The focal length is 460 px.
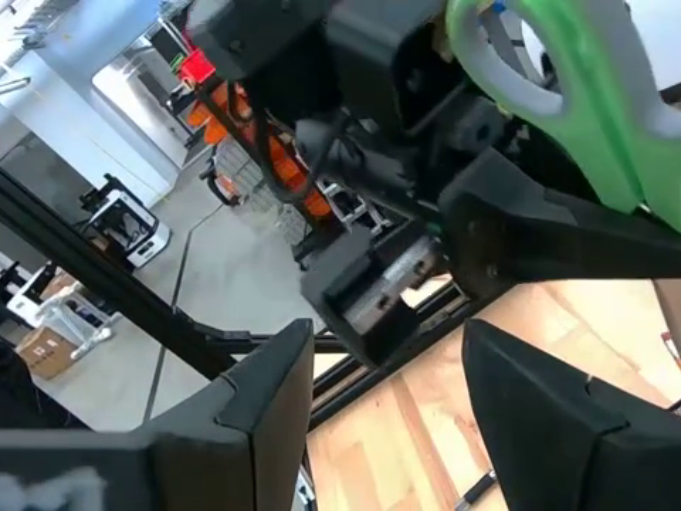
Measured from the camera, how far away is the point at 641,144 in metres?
0.128

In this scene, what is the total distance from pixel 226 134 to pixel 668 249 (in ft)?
8.263

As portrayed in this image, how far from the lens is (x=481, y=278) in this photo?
185 mm

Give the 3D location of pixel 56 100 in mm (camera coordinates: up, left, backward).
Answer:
(1588, 2909, -4654)

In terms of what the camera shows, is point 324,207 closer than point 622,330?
No

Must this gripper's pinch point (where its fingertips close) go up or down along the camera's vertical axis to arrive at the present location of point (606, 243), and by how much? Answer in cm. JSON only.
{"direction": "up", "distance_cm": 2.3}

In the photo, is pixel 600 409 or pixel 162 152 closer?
pixel 600 409

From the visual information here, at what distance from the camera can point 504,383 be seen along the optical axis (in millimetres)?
83

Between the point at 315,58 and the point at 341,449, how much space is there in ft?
1.898

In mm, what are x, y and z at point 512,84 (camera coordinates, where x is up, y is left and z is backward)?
(54, -55, -145)

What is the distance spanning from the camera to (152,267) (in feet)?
15.776

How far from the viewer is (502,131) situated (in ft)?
0.611

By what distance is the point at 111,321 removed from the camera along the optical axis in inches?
171.06

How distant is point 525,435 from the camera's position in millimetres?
76

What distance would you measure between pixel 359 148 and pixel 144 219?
516.2 cm

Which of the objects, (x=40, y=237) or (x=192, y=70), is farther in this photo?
(x=192, y=70)

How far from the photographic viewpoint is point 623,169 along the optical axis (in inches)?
5.39

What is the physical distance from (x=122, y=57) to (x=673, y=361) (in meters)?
5.450

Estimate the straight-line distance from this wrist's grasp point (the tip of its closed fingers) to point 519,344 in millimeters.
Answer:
31

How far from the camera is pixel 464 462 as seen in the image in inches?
20.85

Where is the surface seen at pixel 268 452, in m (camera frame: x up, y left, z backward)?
(-0.029, 0.010, -0.066)

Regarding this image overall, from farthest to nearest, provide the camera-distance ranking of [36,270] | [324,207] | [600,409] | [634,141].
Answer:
[36,270]
[324,207]
[634,141]
[600,409]

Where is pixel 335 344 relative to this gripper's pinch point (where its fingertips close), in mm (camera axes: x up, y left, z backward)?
(-107, 18, -545)

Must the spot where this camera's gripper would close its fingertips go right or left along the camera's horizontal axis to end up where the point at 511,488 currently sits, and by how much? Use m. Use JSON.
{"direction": "right", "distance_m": 0.020}

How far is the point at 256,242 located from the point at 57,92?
2906mm

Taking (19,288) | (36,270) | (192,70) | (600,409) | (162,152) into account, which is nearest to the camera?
(600,409)

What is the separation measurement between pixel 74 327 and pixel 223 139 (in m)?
2.682
